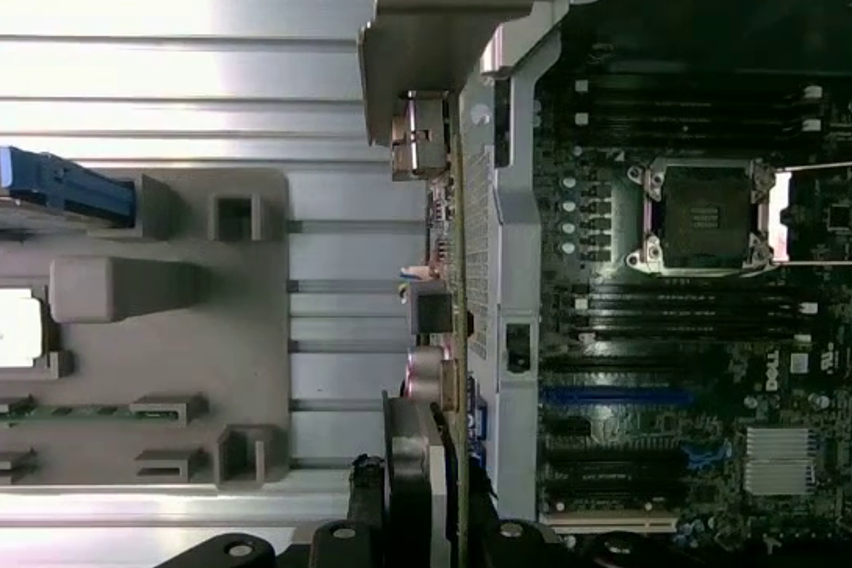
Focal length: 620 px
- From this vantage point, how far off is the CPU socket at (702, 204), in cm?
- 39.3 centimeters
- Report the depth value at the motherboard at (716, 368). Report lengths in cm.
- 39.8 centimeters
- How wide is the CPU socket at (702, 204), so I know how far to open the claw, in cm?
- 8.1 centimeters
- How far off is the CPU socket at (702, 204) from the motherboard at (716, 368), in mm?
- 107 millimeters
